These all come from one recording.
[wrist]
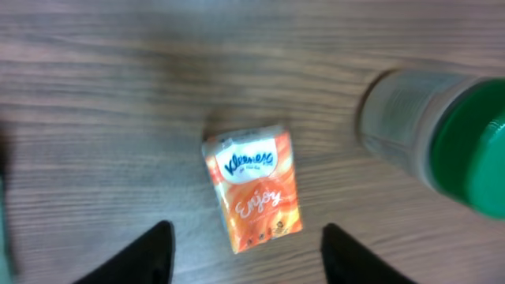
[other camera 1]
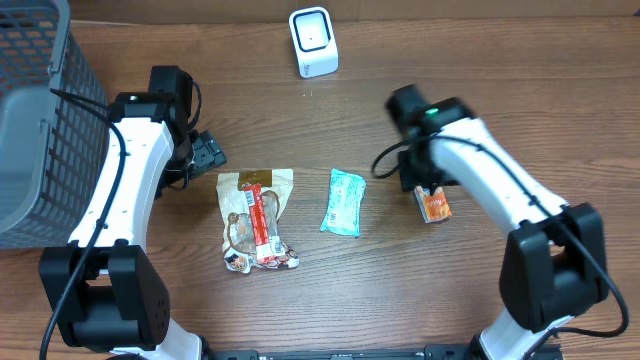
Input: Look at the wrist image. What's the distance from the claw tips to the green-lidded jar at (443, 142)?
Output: 102 mm
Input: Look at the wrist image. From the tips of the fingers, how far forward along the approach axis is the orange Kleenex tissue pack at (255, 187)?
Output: 57 mm
